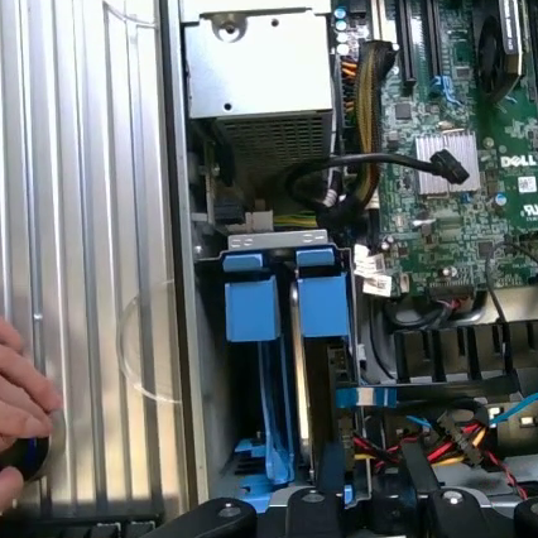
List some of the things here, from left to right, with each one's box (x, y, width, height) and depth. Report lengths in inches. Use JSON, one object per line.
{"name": "black power cable", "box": [285, 150, 184, 63], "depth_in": 11.7}
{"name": "black power cable", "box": [384, 301, 69, 29], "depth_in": 13.8}
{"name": "silver heat sink", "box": [415, 131, 66, 65], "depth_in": 14.0}

